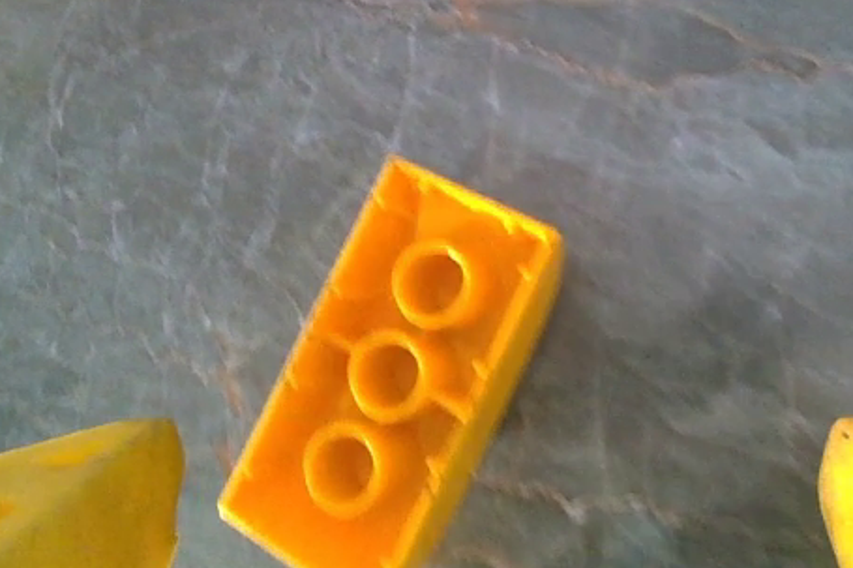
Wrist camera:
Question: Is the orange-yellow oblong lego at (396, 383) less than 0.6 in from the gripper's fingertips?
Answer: no

